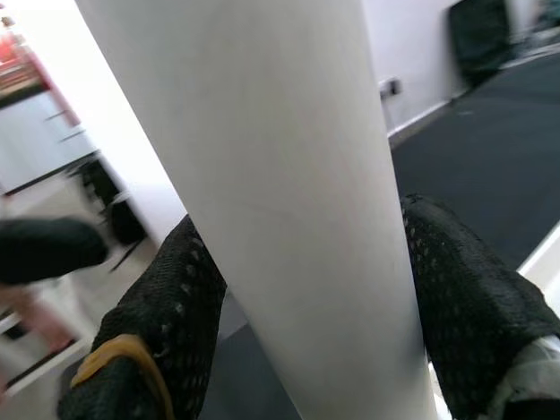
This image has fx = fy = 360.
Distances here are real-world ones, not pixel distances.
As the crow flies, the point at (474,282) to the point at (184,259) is 0.05 m.
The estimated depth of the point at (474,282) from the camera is 0.06 m.
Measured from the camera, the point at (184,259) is 0.07 m away.
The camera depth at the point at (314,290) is 0.06 m.
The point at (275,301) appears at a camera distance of 0.06 m.
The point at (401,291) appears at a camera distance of 0.07 m.
